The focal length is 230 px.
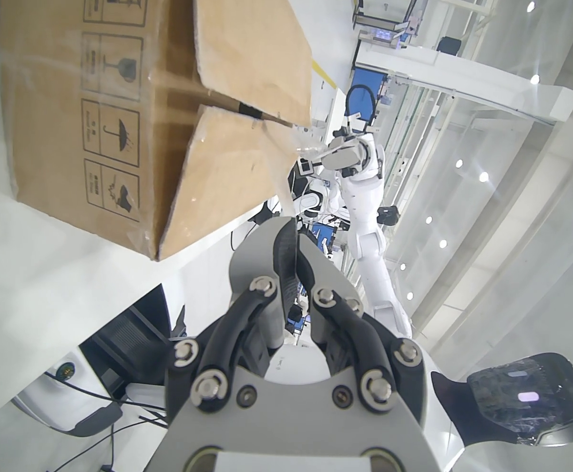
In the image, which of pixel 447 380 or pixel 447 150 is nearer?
pixel 447 380

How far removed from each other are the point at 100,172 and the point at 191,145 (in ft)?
0.245

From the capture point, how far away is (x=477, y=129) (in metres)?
5.072

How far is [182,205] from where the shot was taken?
6.33 inches

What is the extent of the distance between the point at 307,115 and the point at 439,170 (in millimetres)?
6967

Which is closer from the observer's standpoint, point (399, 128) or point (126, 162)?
point (126, 162)

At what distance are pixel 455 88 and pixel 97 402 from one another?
6.559 metres

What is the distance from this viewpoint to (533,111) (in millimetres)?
3650

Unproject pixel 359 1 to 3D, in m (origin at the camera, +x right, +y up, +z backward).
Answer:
(1.293, 4.243, -3.756)

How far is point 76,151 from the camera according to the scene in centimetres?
15.4

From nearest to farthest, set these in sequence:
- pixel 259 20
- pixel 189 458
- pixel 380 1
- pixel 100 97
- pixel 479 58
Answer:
pixel 189 458, pixel 100 97, pixel 259 20, pixel 380 1, pixel 479 58

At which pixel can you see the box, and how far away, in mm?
(127, 104), 132 mm

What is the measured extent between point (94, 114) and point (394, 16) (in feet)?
19.752

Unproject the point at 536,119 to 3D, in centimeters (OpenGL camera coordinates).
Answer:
(473.1, 223.3, -367.8)

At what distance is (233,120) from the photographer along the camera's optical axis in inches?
6.40

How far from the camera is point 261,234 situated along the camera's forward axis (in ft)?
0.382

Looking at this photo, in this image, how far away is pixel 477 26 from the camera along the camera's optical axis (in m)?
4.128

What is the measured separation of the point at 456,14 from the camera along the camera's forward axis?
422.3cm
